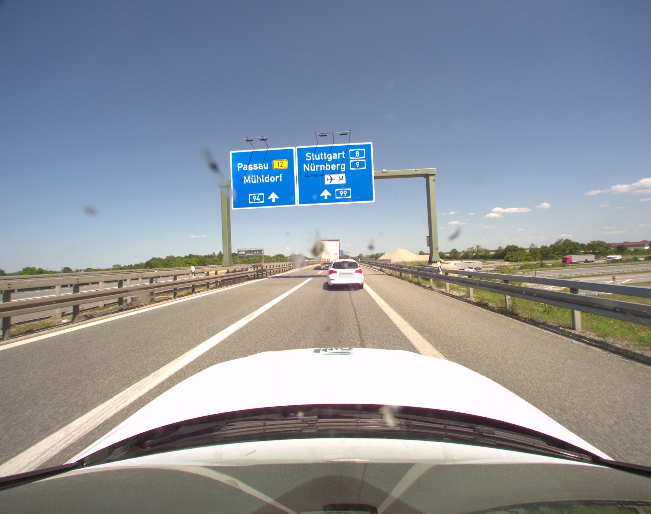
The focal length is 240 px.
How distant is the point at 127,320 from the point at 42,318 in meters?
4.22

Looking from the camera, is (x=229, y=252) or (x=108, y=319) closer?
(x=108, y=319)

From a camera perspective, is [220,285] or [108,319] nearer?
[108,319]

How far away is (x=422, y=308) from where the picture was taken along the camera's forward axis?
7075mm

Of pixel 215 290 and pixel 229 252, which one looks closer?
pixel 215 290

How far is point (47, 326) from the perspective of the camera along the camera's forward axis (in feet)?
21.5

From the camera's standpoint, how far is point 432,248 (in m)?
16.7

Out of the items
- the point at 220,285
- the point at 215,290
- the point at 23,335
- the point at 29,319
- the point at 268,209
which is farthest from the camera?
the point at 268,209

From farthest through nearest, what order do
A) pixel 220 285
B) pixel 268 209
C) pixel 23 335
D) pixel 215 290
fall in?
pixel 268 209 → pixel 220 285 → pixel 215 290 → pixel 23 335

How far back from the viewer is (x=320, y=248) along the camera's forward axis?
105 ft

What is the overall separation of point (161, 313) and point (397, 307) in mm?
6878

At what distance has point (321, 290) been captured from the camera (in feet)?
37.4

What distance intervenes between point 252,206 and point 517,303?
1547 centimetres

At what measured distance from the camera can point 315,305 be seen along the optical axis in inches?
307

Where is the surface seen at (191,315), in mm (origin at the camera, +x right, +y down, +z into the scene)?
(-3864, 1644, 6795)

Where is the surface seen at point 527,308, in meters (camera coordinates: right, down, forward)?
(5.35, 1.42, 6.61)

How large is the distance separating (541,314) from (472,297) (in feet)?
10.3

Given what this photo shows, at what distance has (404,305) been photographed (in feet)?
24.3

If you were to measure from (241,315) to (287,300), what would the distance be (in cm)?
246

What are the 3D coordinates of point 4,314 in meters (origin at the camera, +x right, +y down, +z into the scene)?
(-6.79, 1.22, 5.08)

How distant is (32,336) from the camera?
5143 mm

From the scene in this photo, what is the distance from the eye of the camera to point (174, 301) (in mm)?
9276

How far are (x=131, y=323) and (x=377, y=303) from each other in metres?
6.68
